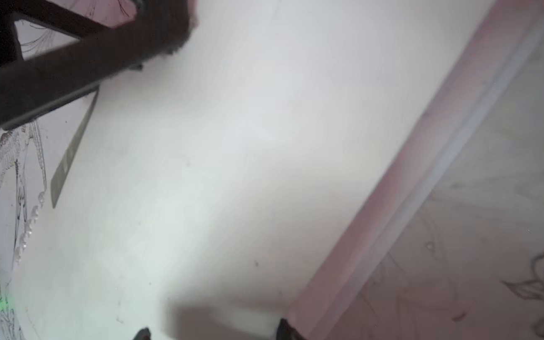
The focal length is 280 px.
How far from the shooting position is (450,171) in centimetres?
9.5

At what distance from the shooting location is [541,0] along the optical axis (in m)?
0.09

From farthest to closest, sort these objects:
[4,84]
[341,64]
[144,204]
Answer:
[144,204] → [341,64] → [4,84]

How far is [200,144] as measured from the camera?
0.10 metres

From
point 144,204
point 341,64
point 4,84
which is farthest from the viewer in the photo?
point 144,204

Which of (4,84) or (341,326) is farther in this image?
(341,326)

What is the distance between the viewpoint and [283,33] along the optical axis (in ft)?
0.28

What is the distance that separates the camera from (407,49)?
84mm

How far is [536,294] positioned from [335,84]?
0.07 m

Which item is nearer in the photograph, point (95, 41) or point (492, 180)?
point (95, 41)

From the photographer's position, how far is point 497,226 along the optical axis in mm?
91

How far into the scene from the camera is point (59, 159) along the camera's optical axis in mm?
172

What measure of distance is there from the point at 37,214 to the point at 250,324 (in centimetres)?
18.5

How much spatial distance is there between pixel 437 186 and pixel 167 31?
0.294 feet

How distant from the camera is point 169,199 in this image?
0.332 ft

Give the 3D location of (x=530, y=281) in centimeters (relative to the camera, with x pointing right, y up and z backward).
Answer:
(6.6, -2.8, -8.8)

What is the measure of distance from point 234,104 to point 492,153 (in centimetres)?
7.4

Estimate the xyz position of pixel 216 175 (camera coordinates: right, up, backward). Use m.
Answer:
(-0.020, -0.002, -0.094)

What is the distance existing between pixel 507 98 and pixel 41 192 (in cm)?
25.3

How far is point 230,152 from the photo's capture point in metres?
0.09

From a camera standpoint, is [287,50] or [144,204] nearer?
[287,50]

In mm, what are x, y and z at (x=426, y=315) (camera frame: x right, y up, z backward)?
(45, -42, -95)

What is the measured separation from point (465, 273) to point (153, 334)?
11.5 centimetres
